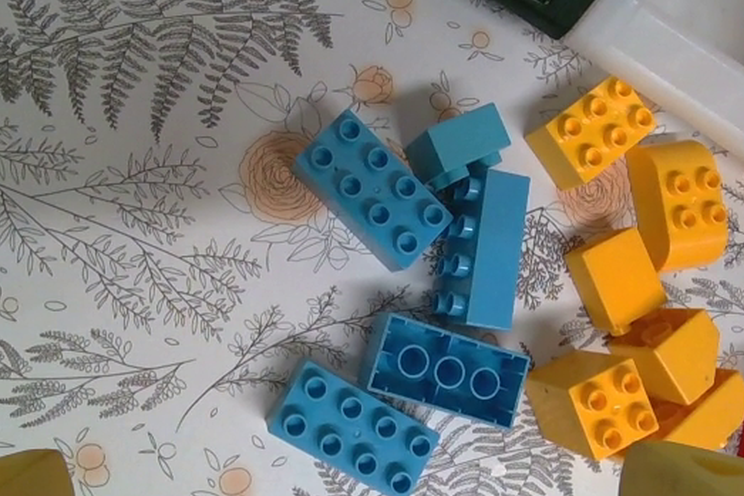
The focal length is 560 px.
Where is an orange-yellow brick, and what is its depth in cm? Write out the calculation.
Pixel: (643, 269)
Edges: (597, 240), (635, 319)
Size in the image = √((635 - 597)² + (319 - 240)²) = 88 px
Physical size ≈ 4.0 cm
Depth = focal length × physical size / size in the image = 560 × 4.0 / 88 = 25.5 cm
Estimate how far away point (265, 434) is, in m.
0.231
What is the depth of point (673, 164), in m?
0.253
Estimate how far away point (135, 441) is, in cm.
22.2
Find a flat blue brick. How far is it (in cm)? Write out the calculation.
Pixel: (352, 429)
Edges: (285, 394), (422, 469)
Size in the image = √((422 - 285)² + (469 - 394)²) = 156 px
Physical size ≈ 6.3 cm
Depth = focal length × physical size / size in the image = 560 × 6.3 / 156 = 22.6 cm
